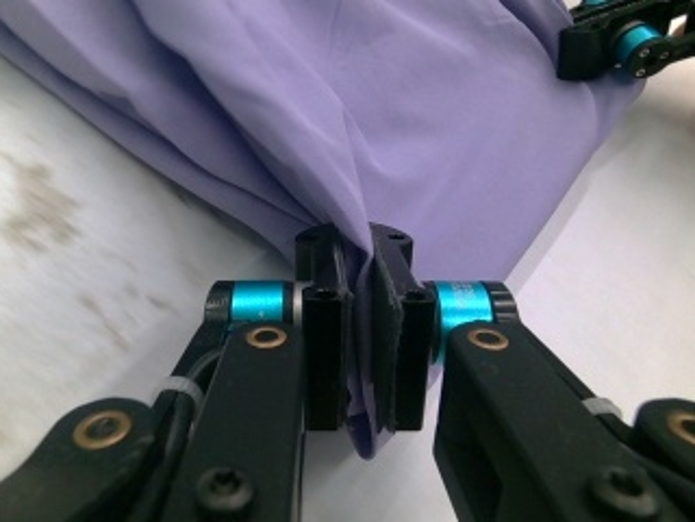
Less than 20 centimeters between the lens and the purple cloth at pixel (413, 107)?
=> Yes
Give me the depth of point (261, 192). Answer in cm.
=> Roughly 9.9 centimeters from the viewpoint.
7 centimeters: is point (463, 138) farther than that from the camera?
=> Yes
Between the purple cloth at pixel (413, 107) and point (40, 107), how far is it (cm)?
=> My estimate is 9.8 centimeters.
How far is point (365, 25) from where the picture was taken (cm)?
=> I'd estimate 14.4 centimeters.
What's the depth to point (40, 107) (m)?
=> 0.108 meters.
